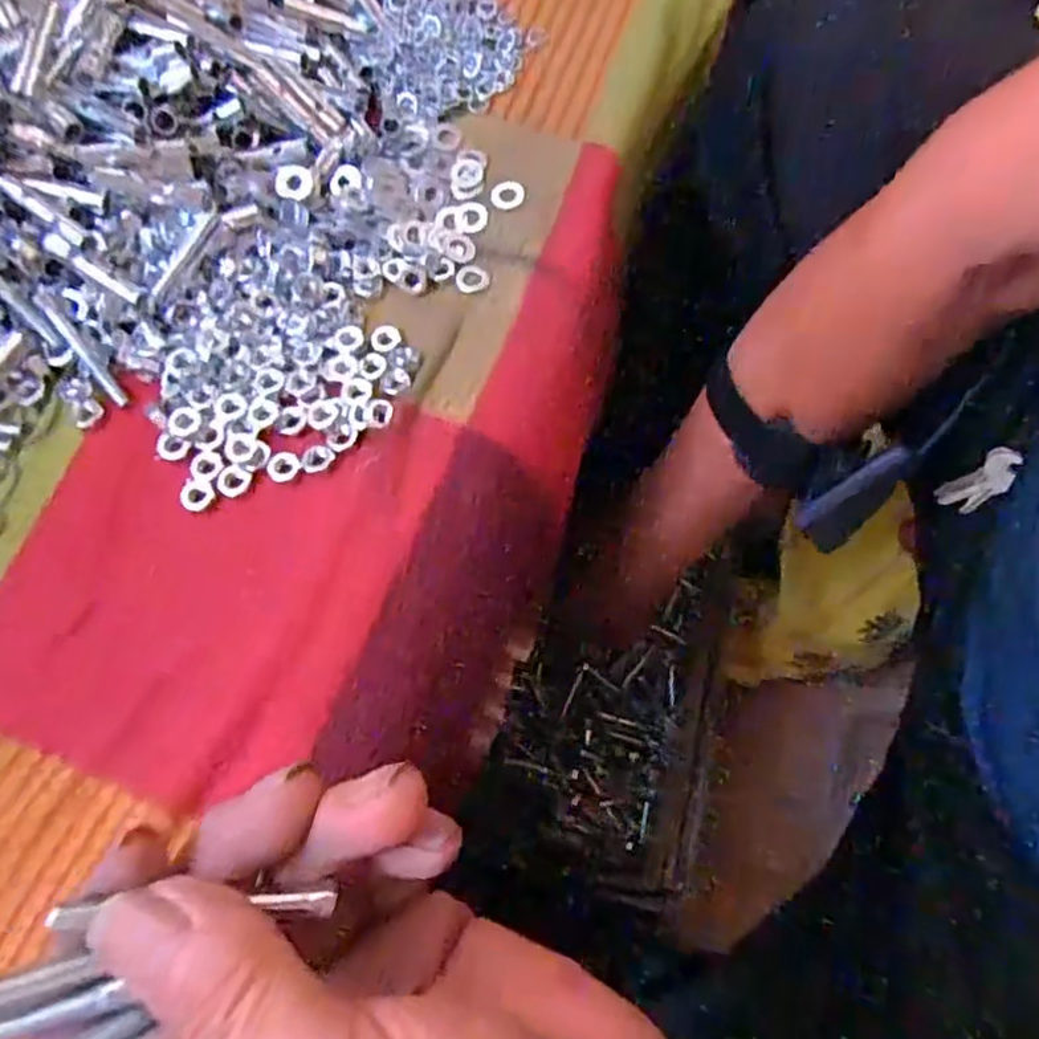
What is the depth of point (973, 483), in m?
0.42
